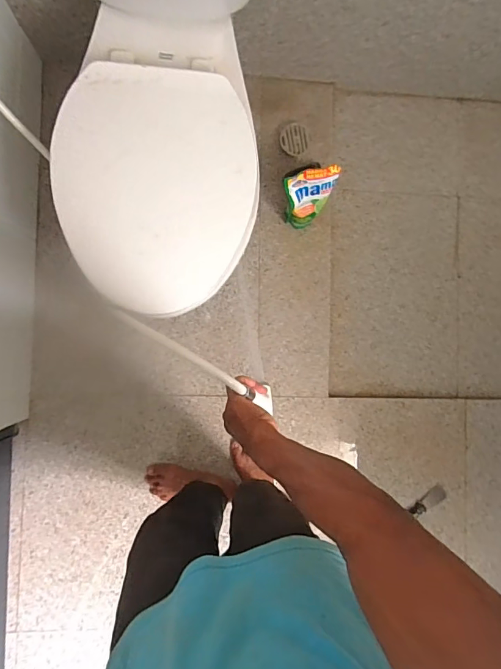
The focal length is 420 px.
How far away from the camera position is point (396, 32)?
1.032 m

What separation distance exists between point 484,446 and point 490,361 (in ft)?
0.821

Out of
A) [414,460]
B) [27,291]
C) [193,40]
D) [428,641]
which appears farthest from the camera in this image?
[414,460]

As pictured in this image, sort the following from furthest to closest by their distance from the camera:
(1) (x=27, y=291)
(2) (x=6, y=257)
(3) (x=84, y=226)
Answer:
(1) (x=27, y=291) → (2) (x=6, y=257) → (3) (x=84, y=226)

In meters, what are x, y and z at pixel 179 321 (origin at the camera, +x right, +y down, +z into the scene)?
(-0.192, -0.035, 1.133)

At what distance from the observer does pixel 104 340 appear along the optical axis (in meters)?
1.087

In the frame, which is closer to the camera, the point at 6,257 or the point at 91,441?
the point at 6,257

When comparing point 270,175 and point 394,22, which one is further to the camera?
point 270,175

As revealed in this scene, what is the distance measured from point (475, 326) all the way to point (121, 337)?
1.020 m

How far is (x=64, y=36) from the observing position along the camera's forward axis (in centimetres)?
102.1

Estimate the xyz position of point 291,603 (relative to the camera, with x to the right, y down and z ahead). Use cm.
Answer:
(3.9, 25.8, 40.3)

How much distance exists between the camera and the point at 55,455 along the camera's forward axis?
1099mm

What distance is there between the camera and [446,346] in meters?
1.260

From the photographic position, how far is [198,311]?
1150 millimetres

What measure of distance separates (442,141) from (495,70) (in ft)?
0.671

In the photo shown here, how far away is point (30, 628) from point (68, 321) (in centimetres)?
78.3

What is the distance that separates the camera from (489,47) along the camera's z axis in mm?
1058

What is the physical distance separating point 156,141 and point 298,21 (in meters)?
0.569

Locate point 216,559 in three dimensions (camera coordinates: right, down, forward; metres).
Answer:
(-0.040, 0.267, 0.499)

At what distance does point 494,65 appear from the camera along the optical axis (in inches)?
44.60

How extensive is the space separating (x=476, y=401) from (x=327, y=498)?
3.381 ft

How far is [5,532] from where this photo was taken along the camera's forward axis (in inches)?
41.47
